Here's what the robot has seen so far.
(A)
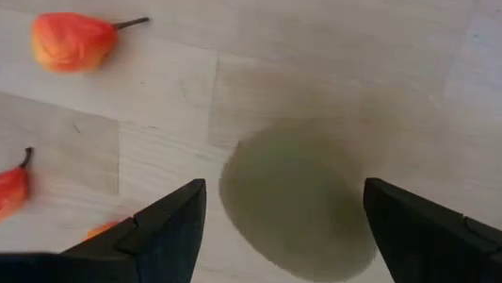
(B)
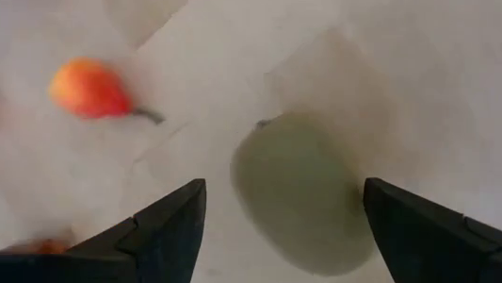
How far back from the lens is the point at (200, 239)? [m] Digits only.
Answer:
0.097
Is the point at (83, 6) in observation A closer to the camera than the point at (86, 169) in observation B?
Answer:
yes
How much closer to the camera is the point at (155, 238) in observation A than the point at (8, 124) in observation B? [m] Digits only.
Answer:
0.126
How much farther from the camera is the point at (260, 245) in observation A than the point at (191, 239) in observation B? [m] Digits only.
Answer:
0.086
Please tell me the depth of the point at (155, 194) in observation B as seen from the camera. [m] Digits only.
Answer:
0.179
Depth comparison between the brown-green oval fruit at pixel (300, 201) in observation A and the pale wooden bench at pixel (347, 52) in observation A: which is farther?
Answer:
brown-green oval fruit
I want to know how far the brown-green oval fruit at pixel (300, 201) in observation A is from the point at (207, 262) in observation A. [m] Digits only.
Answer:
0.073
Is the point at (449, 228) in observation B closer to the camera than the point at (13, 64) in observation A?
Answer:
yes
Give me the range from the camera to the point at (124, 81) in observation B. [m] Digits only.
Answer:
0.167
